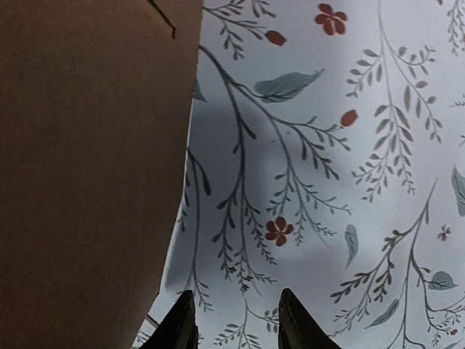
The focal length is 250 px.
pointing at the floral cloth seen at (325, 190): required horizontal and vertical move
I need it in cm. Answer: It needs 4.2 cm right and 3.3 cm up.
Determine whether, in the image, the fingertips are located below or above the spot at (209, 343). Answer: In the image, the fingertips are above the spot at (209, 343).
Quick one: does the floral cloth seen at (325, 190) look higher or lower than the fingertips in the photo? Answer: In the photo, the floral cloth seen at (325, 190) appears higher than the fingertips.
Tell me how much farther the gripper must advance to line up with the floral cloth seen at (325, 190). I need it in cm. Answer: Around 3.4 cm to go.
